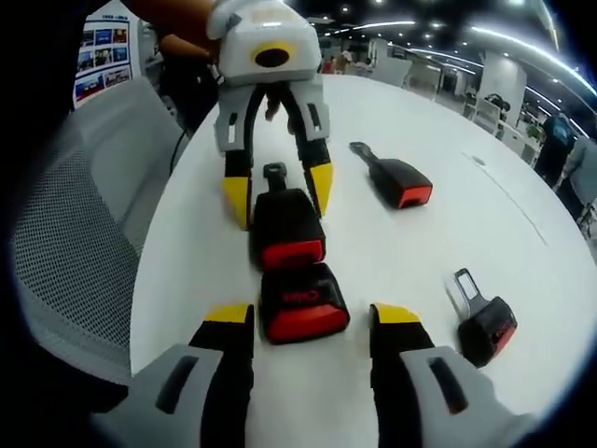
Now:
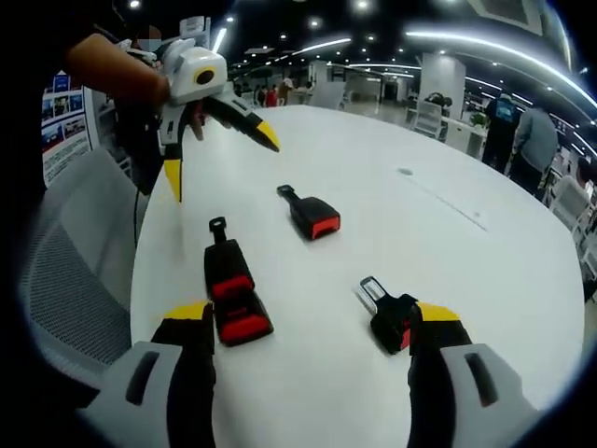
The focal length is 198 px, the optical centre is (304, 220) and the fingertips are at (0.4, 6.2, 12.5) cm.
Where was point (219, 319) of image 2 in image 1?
[267, 307]
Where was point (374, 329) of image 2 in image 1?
[461, 335]
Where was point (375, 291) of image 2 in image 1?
[469, 288]
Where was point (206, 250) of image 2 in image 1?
[259, 197]
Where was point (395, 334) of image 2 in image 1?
[489, 345]
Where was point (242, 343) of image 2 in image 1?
[300, 342]
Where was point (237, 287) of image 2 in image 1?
[301, 255]
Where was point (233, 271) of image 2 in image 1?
[298, 232]
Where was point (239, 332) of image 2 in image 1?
[299, 330]
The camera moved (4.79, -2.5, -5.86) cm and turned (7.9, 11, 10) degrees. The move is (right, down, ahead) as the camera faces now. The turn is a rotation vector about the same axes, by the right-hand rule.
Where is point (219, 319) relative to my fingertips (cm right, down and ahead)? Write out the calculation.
Same point in image 1: (267, 307)
Lens distortion: too large to triangulate
Depth by eye ≈ 15.1 cm
Right of the camera ≈ -7.6 cm
Down from the camera ≈ 8.9 cm
Offset = (right, down, depth) − fingertips = (-7.6, 8.9, 15.1) − (0.4, 6.2, 12.5) = (-8.0, 2.7, 2.6) cm
Between the fingers? no
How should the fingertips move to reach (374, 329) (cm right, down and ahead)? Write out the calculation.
Same point in image 1: (461, 335)
Lens distortion: too large to triangulate
Depth by eye ≈ 16.4 cm
Right of the camera ≈ 6.9 cm
Down from the camera ≈ 10.6 cm
Offset = (right, down, depth) − fingertips = (6.9, 10.6, 16.4) − (0.4, 6.2, 12.5) = (6.5, 4.4, 3.9) cm
Between the fingers? no
